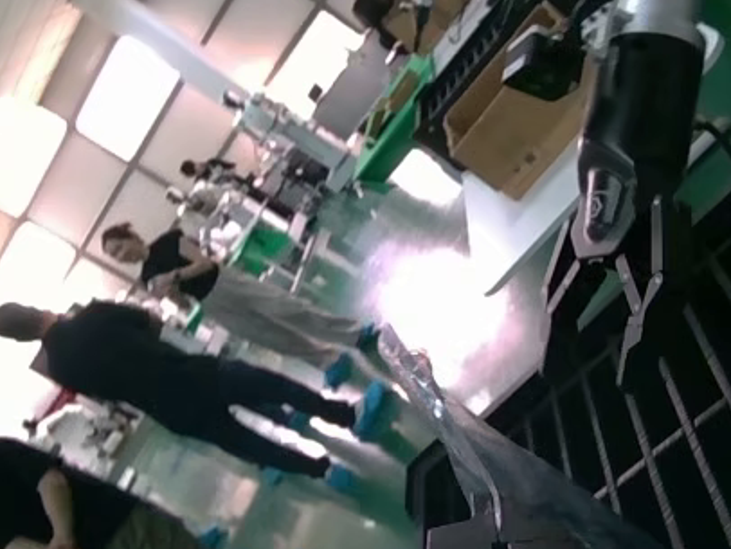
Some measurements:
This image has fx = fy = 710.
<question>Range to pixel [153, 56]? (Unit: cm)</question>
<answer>Close to 696.7 centimeters.</answer>
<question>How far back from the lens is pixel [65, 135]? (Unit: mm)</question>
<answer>I'd estimate 7481 millimeters.</answer>
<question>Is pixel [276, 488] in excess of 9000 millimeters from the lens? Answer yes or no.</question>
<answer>No.</answer>
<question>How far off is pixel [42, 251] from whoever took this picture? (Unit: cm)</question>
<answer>805.7 centimeters.</answer>
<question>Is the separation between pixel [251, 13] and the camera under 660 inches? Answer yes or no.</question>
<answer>Yes.</answer>
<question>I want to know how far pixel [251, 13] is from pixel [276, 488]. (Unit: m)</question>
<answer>They're about 4.823 meters apart.</answer>
